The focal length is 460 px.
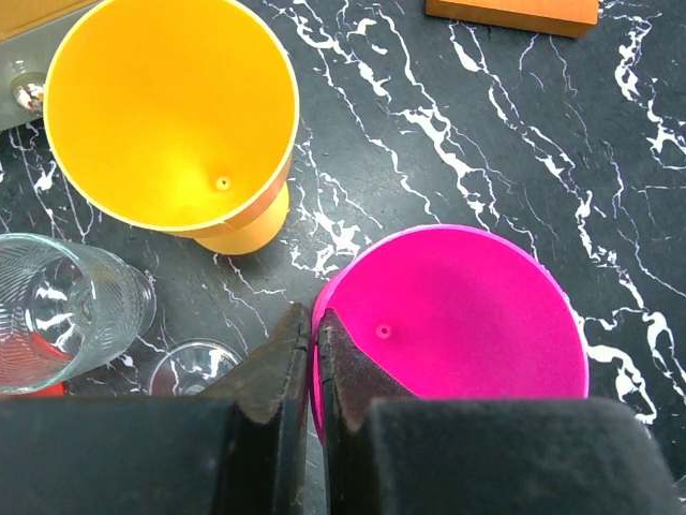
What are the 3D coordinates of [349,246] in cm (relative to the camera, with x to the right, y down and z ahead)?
(0.5, -0.8, 32.2)

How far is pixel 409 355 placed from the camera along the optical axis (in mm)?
208

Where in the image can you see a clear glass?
[34, 311]

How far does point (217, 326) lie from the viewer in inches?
12.00

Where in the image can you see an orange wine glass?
[169,106]

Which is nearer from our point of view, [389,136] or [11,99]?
[11,99]

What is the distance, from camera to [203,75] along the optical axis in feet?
0.63

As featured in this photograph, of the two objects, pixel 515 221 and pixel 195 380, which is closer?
pixel 195 380

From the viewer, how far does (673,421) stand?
0.34 m

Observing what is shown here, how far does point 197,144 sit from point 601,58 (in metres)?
0.31

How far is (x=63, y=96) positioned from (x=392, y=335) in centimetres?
15.9

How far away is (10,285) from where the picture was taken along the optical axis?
22.3cm

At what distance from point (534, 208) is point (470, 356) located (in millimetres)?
195

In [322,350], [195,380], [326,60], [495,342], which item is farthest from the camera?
[326,60]

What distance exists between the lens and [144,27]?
0.16m

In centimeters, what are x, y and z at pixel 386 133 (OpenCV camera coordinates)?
(3.0, -8.8, 33.1)

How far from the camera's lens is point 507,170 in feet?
1.12

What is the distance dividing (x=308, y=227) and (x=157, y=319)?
11.8 centimetres

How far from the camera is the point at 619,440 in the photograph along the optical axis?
0.03 m
